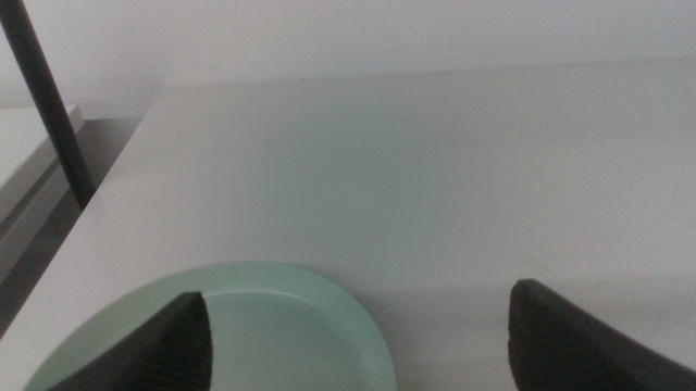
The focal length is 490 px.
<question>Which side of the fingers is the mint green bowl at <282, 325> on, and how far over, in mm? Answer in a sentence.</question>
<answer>The lateral shift required before the jaws line up with the mint green bowl at <282, 325> is 43 mm to the left.</answer>
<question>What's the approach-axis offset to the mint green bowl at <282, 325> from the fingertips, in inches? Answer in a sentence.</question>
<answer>In the gripper's forward direction, the gap from the tips to the mint green bowl at <282, 325> measures 5.8 in.</answer>
